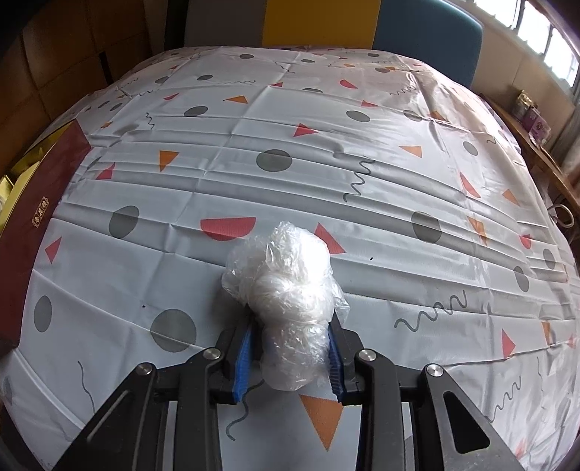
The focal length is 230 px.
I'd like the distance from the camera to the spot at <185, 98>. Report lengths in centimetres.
26.6 centimetres

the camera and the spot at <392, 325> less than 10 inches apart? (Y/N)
Y

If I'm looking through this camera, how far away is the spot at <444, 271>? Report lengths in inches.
5.6 inches

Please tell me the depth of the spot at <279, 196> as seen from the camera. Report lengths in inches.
6.6 inches

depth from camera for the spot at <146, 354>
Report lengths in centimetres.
10.0 centimetres

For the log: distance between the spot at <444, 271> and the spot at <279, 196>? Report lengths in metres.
0.138 metres

